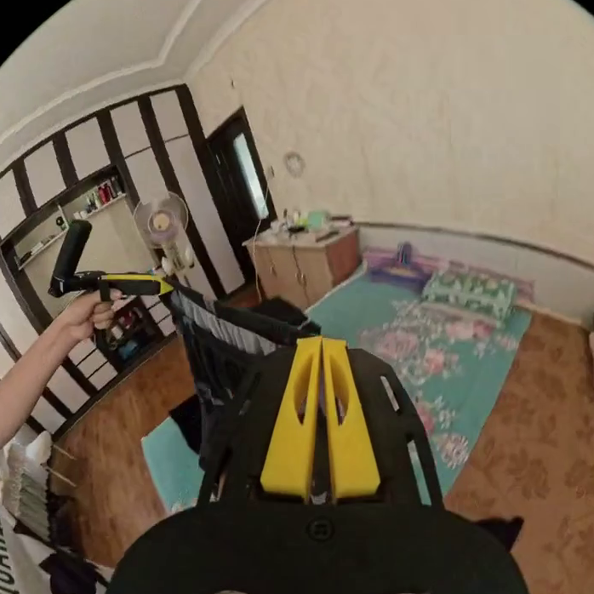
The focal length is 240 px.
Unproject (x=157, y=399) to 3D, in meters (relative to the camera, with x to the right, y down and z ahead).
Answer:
(-1.529, 1.017, 2.161)

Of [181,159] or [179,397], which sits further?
[181,159]

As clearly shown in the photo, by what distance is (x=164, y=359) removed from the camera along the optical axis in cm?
279.3

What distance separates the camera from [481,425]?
64.3 cm

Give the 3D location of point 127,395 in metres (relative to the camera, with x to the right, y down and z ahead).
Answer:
(-2.135, 1.093, 2.373)

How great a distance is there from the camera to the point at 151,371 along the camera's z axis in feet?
8.714

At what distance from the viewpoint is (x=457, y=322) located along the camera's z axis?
3.771 ft

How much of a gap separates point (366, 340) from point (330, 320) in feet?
1.059

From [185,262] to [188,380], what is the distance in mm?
1231

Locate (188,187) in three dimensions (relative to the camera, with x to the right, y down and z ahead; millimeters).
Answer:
(-1457, -1509, 2953)

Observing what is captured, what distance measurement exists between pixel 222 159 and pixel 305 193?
153.5cm

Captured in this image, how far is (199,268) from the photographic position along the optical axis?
3262mm

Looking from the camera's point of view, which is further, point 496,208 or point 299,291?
point 299,291

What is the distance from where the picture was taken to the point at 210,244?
130.05 inches

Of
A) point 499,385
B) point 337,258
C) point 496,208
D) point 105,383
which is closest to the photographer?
point 499,385

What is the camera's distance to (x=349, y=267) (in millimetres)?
2003

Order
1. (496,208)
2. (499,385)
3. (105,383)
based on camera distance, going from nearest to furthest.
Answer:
(499,385) → (496,208) → (105,383)

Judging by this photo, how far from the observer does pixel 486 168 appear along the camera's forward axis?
105.2 centimetres

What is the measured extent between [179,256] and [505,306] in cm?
275.9

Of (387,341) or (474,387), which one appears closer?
(474,387)

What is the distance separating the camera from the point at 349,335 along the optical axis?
1.331m

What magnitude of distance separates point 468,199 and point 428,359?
1.062 metres

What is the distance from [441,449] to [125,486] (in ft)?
7.735
